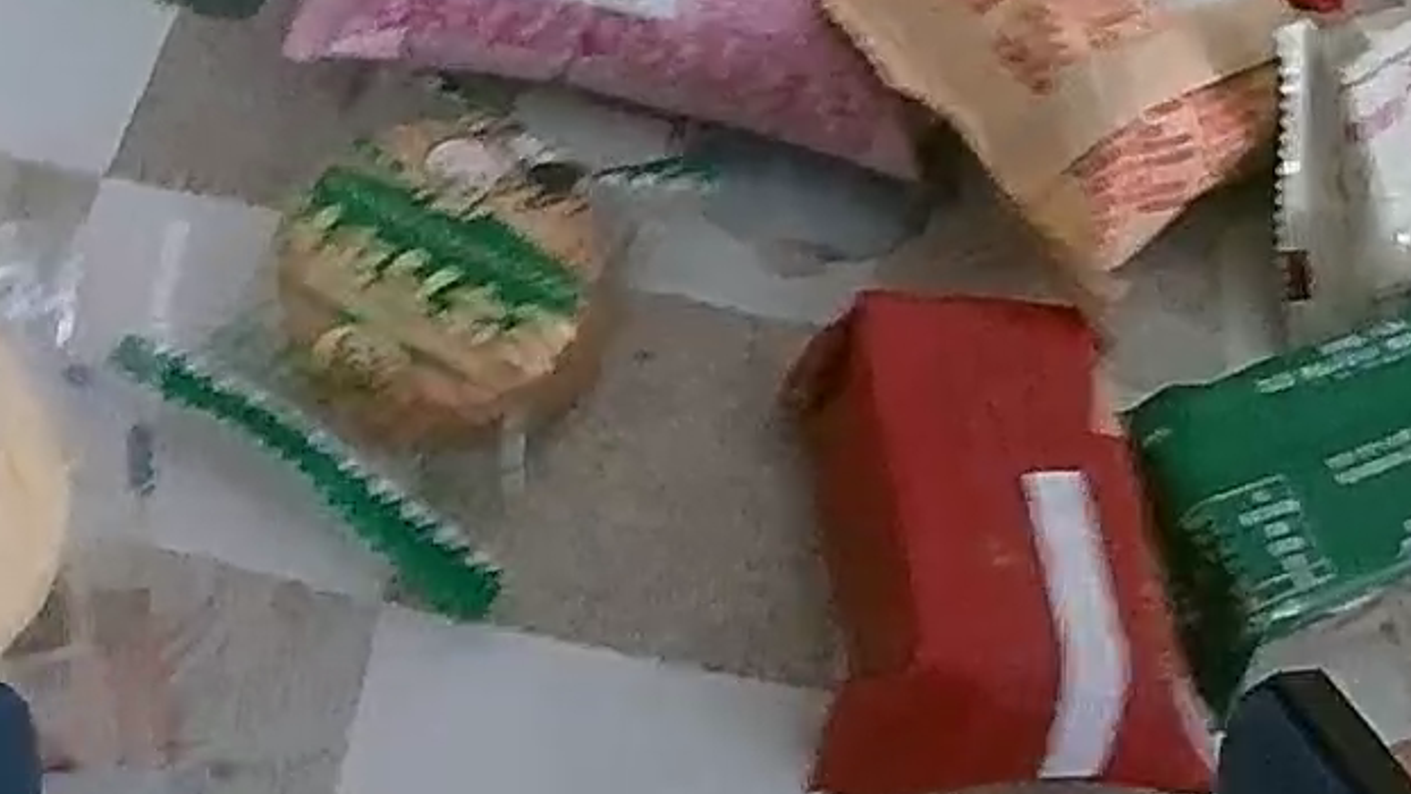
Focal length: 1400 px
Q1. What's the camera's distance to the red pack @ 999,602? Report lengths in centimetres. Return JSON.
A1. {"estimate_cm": 17.5}

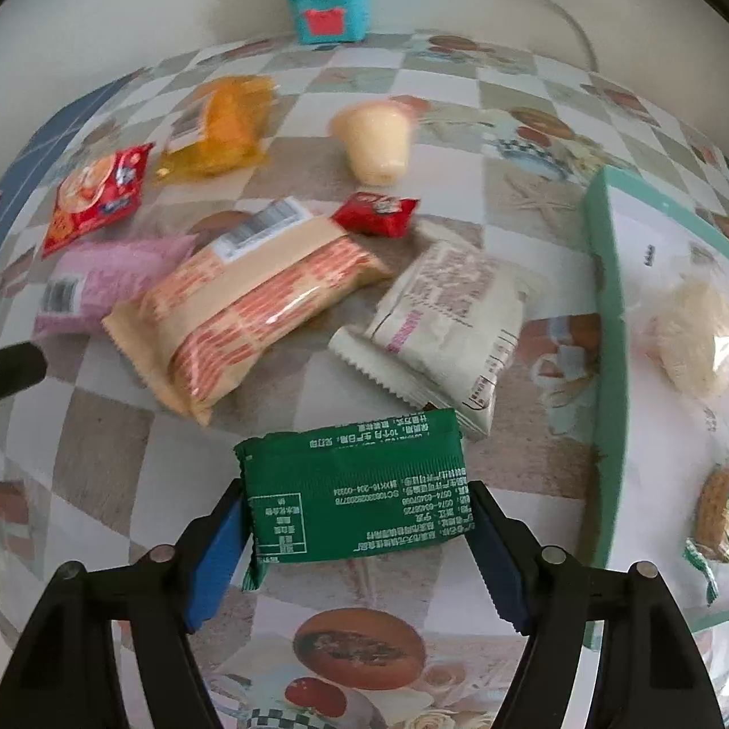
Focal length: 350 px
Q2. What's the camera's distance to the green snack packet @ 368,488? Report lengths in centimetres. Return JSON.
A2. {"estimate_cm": 9.9}

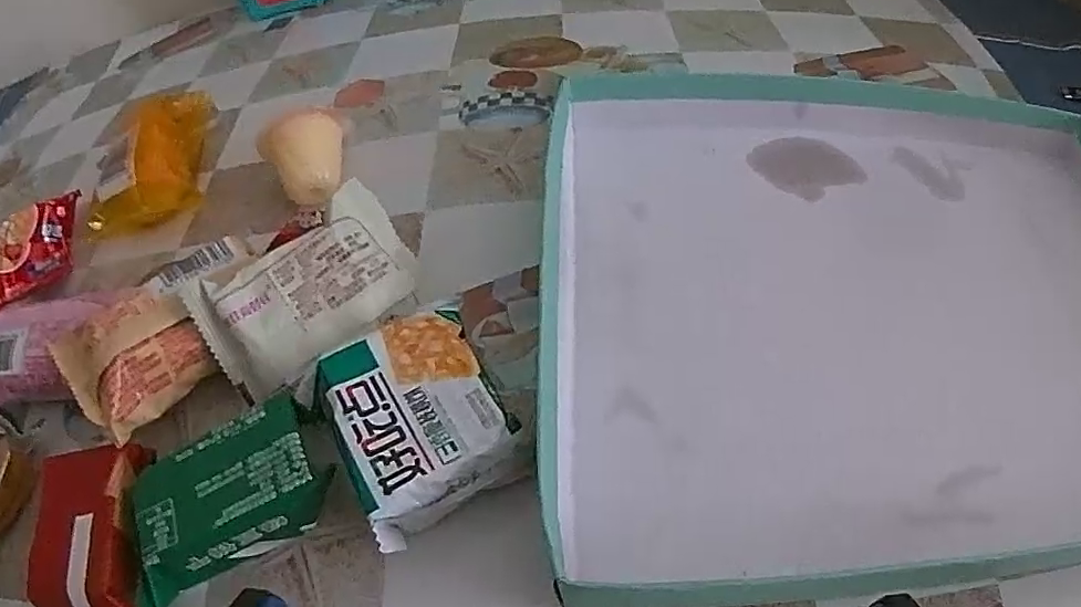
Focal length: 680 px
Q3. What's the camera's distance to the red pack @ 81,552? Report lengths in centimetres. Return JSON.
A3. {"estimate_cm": 18.3}

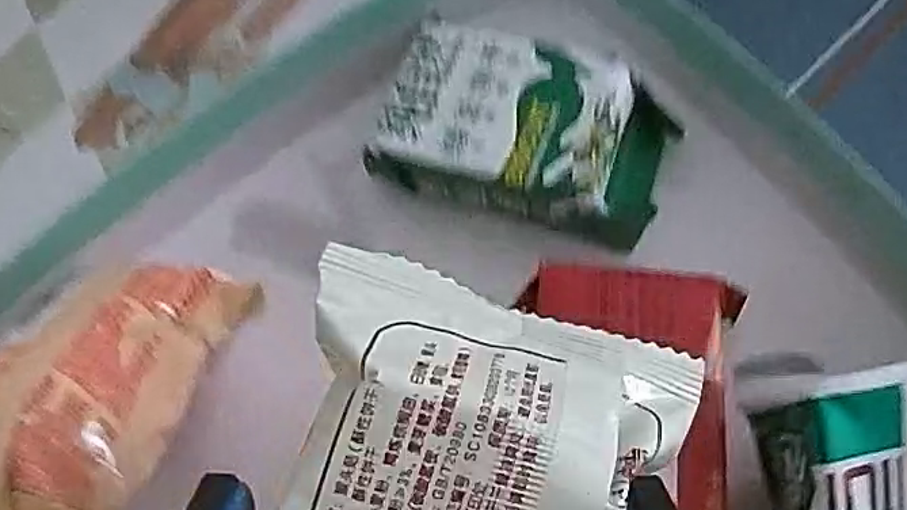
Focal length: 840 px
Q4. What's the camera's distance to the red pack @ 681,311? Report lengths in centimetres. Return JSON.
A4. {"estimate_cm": 16.6}

